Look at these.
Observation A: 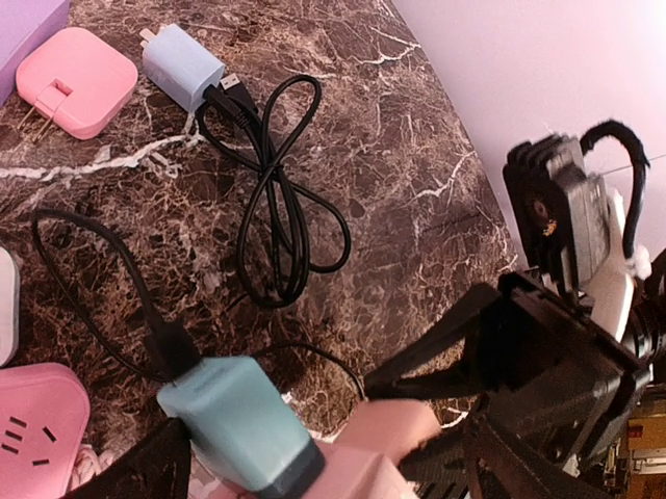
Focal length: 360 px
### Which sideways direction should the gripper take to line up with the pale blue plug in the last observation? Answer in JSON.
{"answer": "left"}

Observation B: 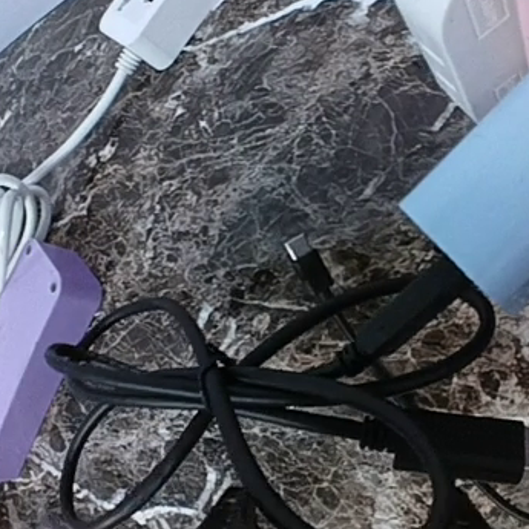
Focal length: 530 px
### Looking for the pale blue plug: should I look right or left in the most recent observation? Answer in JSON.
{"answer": "right"}

